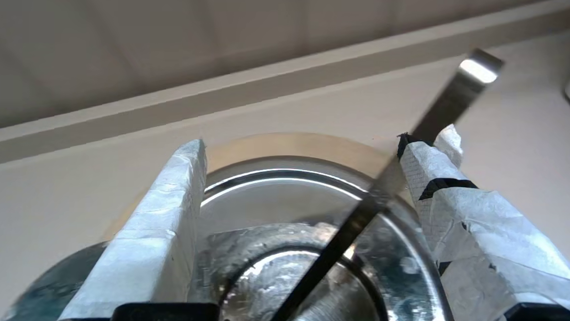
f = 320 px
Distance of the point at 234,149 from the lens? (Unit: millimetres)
256mm.
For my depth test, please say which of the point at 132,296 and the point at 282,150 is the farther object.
The point at 282,150.
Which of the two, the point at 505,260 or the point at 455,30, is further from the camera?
The point at 455,30.
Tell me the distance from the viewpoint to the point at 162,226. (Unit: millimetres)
81mm.
